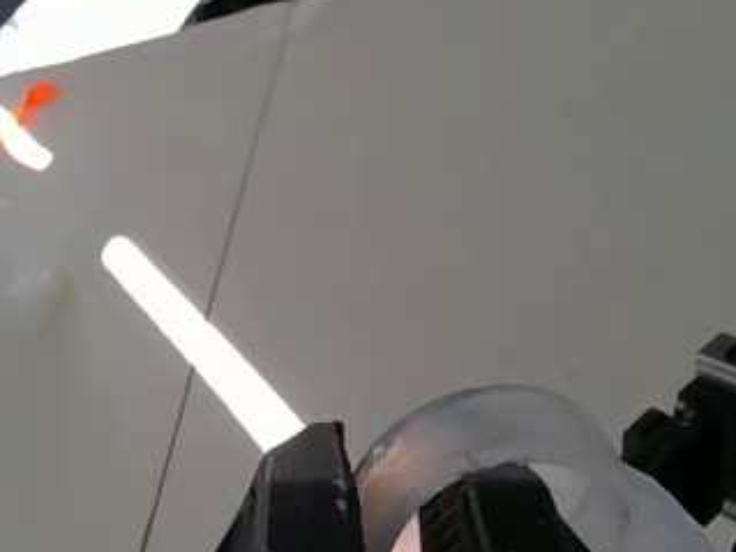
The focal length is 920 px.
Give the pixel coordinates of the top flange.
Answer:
(478, 458)

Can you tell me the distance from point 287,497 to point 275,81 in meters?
0.633

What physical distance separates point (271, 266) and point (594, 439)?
1.392ft

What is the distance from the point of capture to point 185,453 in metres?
0.433

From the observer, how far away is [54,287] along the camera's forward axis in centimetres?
57.0

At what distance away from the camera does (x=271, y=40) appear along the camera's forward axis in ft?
2.458

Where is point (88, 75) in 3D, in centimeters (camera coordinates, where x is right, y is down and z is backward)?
(-24.6, -17.6, -81.1)

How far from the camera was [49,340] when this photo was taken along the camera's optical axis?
54.0 cm

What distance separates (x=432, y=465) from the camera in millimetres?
99

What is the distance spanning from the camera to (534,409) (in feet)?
0.349

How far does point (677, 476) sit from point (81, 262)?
19.44 inches

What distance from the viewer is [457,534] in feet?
0.255

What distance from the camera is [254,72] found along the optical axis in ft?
2.328

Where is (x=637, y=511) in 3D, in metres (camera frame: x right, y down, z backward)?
(0.031, 0.027, -0.104)
